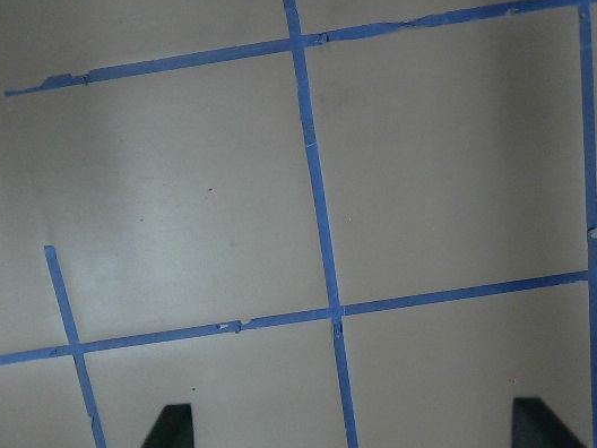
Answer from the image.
distance camera the spot at pixel (176, 129)
Answer in inches. Format: JSON
Answer: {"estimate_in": 18}
distance camera the spot at pixel (147, 322)
Answer in inches. Format: JSON
Answer: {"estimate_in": 19}
distance camera the spot at pixel (329, 103)
Answer in inches. Format: JSON
Answer: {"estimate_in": 17}
distance camera the spot at pixel (87, 117)
Answer in inches. Format: JSON
Answer: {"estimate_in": 18}
distance camera the spot at pixel (259, 226)
Answer in inches. Format: JSON
Answer: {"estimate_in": 18}
distance camera the spot at pixel (321, 319)
Answer in inches. Format: JSON
Answer: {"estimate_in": 19}
Estimate the camera's range to the spot at pixel (332, 143). Answer in inches. Format: JSON
Answer: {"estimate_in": 18}
Can you measure the spot at pixel (147, 322) to the spot at pixel (321, 319)? Answer in inches. Format: JSON
Answer: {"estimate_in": 6}
